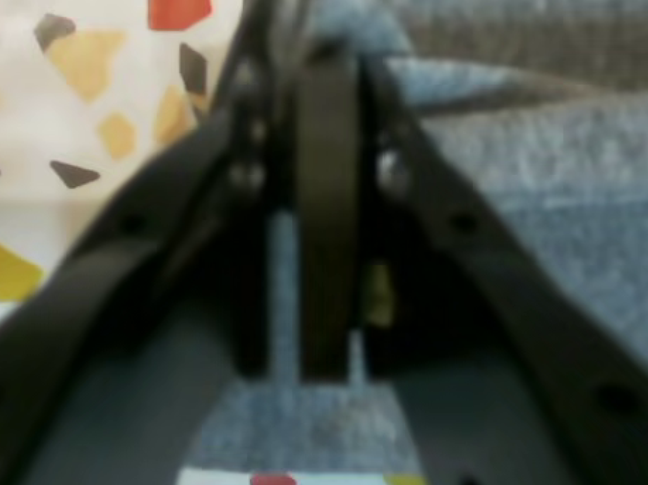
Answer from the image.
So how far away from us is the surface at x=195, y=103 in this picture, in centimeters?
15 cm

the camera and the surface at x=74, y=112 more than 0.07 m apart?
yes

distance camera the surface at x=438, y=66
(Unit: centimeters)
14 cm

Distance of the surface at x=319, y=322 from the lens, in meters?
0.10 m

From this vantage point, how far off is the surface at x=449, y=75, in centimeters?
15 cm

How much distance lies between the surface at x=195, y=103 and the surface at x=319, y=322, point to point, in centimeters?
7 cm

